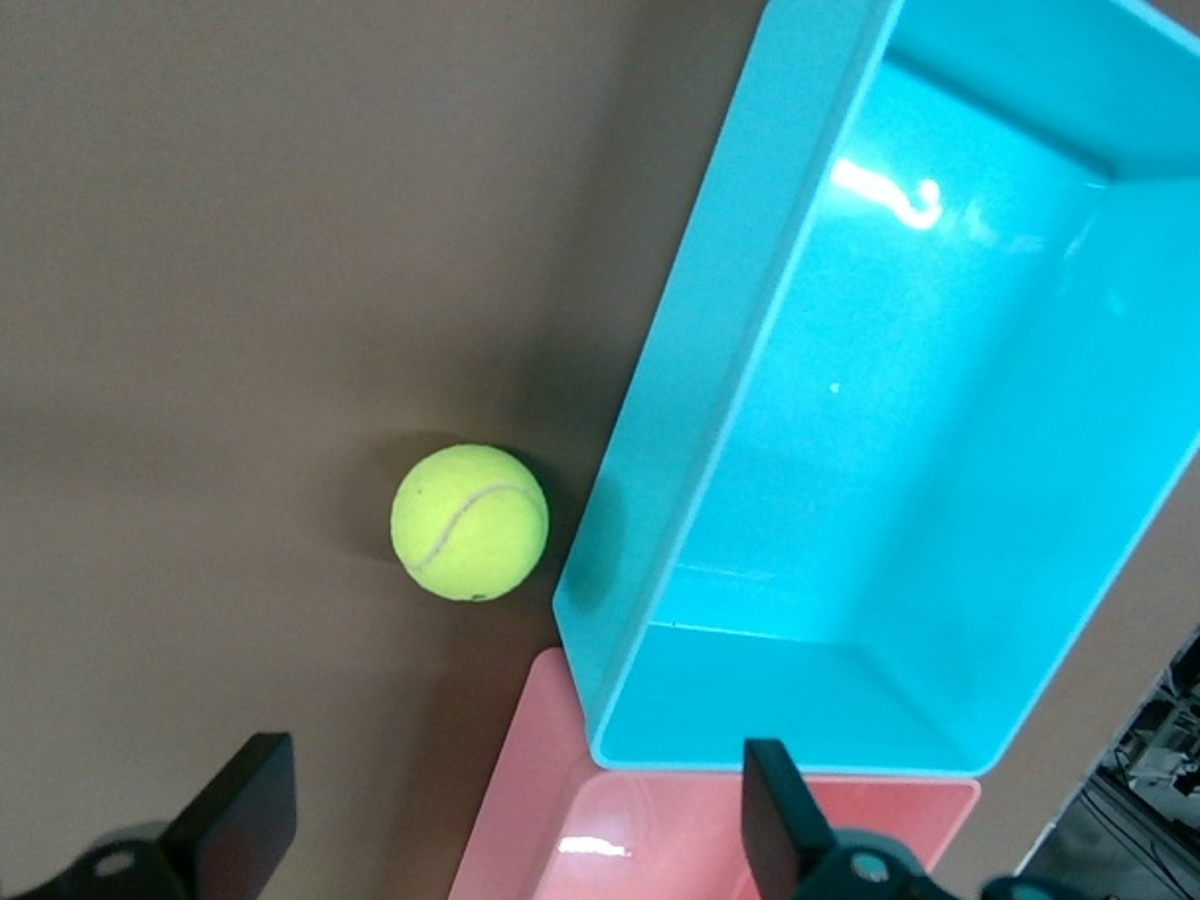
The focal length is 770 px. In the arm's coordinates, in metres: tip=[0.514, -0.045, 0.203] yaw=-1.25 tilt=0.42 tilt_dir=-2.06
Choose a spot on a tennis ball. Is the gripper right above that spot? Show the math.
Tennis ball: at (466, 520)
Spot straight below the gripper: (423, 468)
Gap right in the picture ~ 0.013 m
Gap up in the picture ~ -0.015 m
Picture right, in the arm's axes = (cos(yaw), sin(yaw)) = (cos(-1.25), sin(-1.25)) = (0.315, -0.949)
Picture up, in the arm's axes = (-sin(yaw), cos(yaw)) = (0.949, 0.315)
Move = gap right * picture right + gap up * picture up = 0.013 * (0.315, -0.949) + (-0.015) * (0.949, 0.315) = (-0.010, -0.017) m
New position = tip + move = (0.514, -0.045) + (-0.010, -0.017) = (0.504, -0.062) m
Length of the move = sqrt((-0.010)**2 + (-0.017)**2) = 0.01972 m
Lined up (within 0.02 m)? 0.01972 < 0.02, so yes
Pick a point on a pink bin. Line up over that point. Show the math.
Pink bin: at (531, 851)
Spot straight below the gripper: (423, 468)
Gap right in the picture ~ 0.029 m
Gap up in the picture ~ -0.180 m
Picture right, in the arm's axes = (cos(yaw), sin(yaw)) = (cos(-1.25), sin(-1.25)) = (0.315, -0.949)
Picture up, in the arm's axes = (-sin(yaw), cos(yaw)) = (0.949, 0.315)
Move = gap right * picture right + gap up * picture up = 0.029 * (0.315, -0.949) + (-0.180) * (0.949, 0.315) = (-0.162, -0.084) m
New position = tip + move = (0.514, -0.045) + (-0.162, -0.084) = (0.352, -0.129) m
Length of the move = sqrt((-0.162)**2 + (-0.084)**2) = 0.182 m
Lined up already (within 0.02 m)? 0.182 >= 0.02, so no
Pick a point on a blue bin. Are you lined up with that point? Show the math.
Blue bin: at (725, 338)
Spot straight below the gripper: (423, 468)
Gap right in the picture ~ 0.106 m
Gap up in the picture ~ 0.055 m
Picture right, in the arm's axes = (cos(yaw), sin(yaw)) = (cos(-1.25), sin(-1.25)) = (0.315, -0.949)
Picture up, in the arm's axes = (-sin(yaw), cos(yaw)) = (0.949, 0.315)
Move = gap right * picture right + gap up * picture up = 0.106 * (0.315, -0.949) + 0.055 * (0.949, 0.315) = (0.086, -0.083) m
New position = tip + move = (0.514, -0.045) + (0.086, -0.083) = (0.600, -0.128) m
Length of the move = sqrt(0.086**2 + (-0.083)**2) = 0.120 m
Lined up (within 0.02 m)? 0.120 >= 0.02, so no
